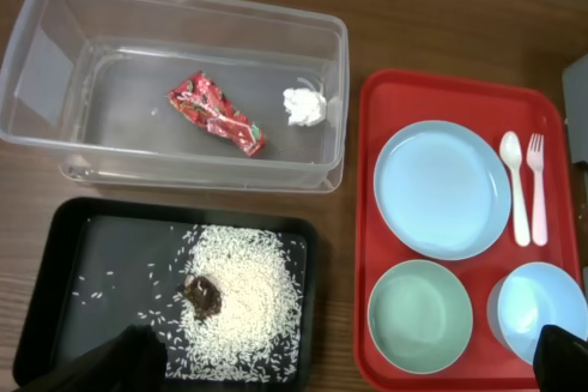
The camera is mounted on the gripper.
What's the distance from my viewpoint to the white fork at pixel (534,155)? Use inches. 21.4 inches
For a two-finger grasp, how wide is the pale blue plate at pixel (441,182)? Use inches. 7.1 inches
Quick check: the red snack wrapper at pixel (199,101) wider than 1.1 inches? yep
